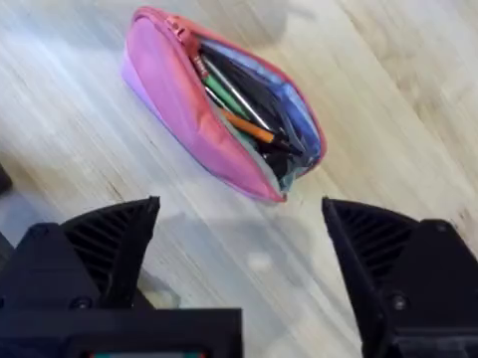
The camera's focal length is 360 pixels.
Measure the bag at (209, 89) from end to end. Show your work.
Actual size ≈ 22.6 cm
Edges: (132, 20), (304, 174)
Size in pixels = √((304 - 132)² + (174 - 20)²) = 231 px
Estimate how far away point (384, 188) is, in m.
0.435
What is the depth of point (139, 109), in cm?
39.6
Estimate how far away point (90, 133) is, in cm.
38.7
